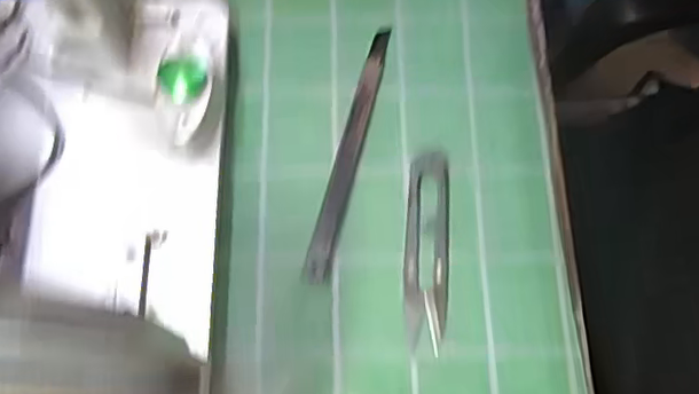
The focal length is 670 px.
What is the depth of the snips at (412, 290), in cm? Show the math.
Edge pixels: (437, 150), (436, 357)
True span across the view ≈ 10.7 cm
Span in pixels = √((437 - 436)² + (357 - 150)²) = 207 px
Distance = focal length · true span / span in pixels = 670 · 10.7 / 207 = 34.6 cm
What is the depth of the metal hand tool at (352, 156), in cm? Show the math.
Edge pixels: (381, 28), (312, 284)
True span across the view ≈ 14.3 cm
Span in pixels = √((381 - 312)² + (284 - 28)²) = 265 px
Distance = focal length · true span / span in pixels = 670 · 14.3 / 265 = 36.2 cm
